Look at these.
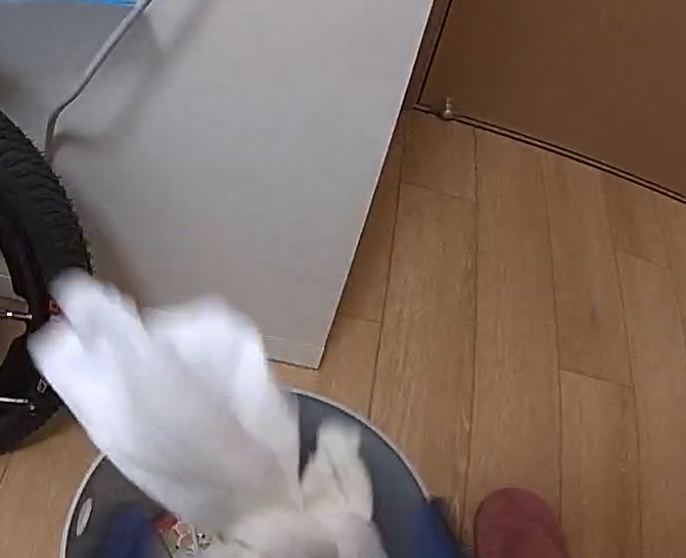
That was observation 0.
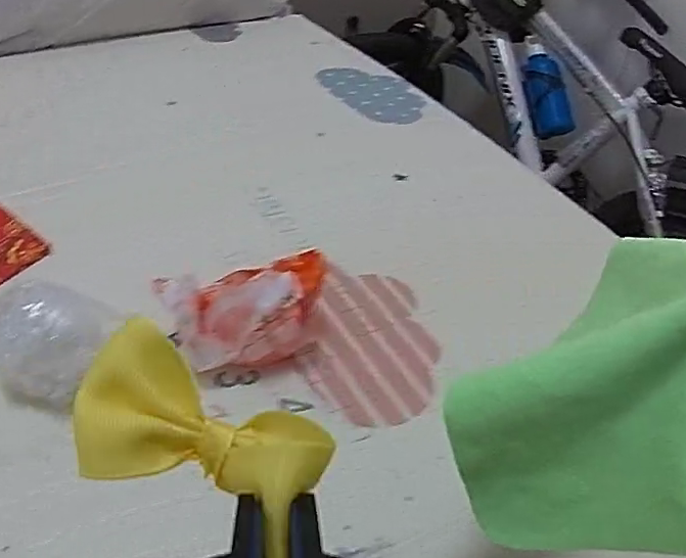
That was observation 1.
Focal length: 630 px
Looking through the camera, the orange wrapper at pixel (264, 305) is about thirty-four centimetres away.
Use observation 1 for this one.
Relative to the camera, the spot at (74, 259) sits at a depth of forty-two centimetres.
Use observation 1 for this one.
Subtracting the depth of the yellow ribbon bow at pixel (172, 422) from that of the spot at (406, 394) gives twenty-four centimetres.
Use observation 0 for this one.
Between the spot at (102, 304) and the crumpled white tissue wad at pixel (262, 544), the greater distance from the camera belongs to the spot at (102, 304).
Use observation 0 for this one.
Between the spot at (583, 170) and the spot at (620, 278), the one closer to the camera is the spot at (620, 278).
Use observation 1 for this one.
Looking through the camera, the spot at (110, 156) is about fifty-four centimetres away.
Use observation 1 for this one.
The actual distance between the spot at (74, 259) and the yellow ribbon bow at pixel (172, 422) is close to thirty-four centimetres.
